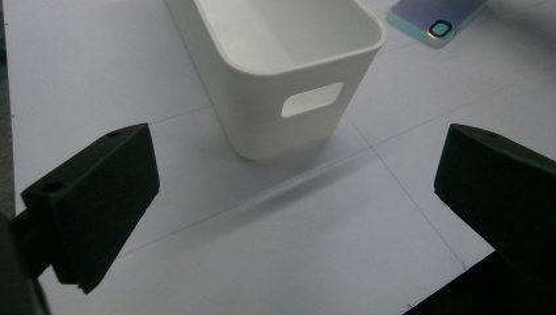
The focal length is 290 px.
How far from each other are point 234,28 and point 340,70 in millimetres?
183

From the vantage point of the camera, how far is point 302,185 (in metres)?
0.21

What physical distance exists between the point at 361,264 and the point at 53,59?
30.9 cm

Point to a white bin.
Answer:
[289, 112]

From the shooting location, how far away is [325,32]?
21.3cm

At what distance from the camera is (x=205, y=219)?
19.2cm

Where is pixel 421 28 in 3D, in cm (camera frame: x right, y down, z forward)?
(15.9, -14.4, 31.3)

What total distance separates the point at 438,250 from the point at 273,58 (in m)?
0.21

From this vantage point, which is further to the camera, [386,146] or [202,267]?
[386,146]

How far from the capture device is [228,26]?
29.6 centimetres

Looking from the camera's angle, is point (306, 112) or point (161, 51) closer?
point (306, 112)

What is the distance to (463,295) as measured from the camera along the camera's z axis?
182 mm

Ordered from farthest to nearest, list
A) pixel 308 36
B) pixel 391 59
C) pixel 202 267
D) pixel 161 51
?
pixel 391 59
pixel 161 51
pixel 308 36
pixel 202 267

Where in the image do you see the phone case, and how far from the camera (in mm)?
[433, 16], 327 mm

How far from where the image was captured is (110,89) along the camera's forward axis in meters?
0.24

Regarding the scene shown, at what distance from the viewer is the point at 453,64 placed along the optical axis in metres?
0.30

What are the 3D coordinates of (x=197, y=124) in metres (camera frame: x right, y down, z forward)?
(-0.066, -0.027, 0.232)

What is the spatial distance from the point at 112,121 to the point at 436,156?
266mm

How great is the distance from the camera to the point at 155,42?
27.8 centimetres
